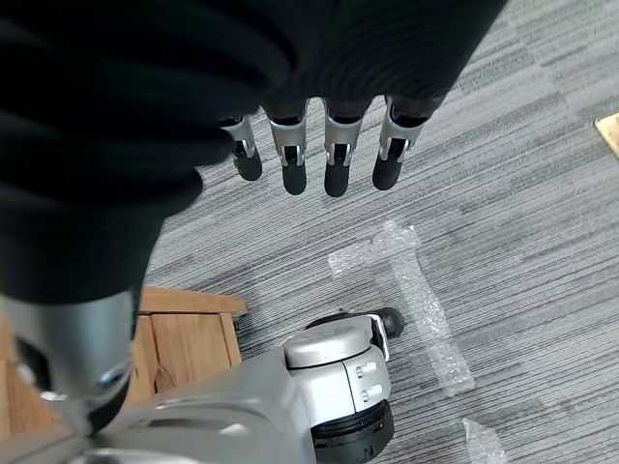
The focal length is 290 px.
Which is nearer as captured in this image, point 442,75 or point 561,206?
point 442,75

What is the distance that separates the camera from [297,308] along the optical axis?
627mm

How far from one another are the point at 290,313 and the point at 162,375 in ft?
1.011

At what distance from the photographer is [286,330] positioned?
2.039 ft

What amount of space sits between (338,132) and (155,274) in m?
0.702

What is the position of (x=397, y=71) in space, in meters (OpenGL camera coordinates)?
(0.022, 0.039, -0.066)

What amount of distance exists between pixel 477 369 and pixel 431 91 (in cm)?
59.9

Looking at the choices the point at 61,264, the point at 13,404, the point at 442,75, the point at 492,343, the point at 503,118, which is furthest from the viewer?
the point at 503,118

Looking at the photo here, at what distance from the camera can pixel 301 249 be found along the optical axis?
2.145ft

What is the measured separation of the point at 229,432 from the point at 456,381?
0.546m

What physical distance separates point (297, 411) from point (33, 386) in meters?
0.177

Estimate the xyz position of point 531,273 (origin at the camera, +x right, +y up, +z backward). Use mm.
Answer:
(424, -55, -537)

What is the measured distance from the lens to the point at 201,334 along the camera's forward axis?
454 mm

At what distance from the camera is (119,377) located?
0.245 ft

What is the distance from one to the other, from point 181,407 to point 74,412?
6.8 centimetres

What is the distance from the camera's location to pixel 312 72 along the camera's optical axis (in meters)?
0.065

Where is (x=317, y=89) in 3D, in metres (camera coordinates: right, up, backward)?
(0.004, 0.038, -0.071)

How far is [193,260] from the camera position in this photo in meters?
0.708

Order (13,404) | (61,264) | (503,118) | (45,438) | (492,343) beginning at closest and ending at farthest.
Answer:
1. (61,264)
2. (45,438)
3. (13,404)
4. (492,343)
5. (503,118)

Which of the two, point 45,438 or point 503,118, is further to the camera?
point 503,118

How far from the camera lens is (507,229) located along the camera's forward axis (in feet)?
1.846

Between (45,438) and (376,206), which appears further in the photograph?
(376,206)

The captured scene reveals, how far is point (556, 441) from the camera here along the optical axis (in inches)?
18.71
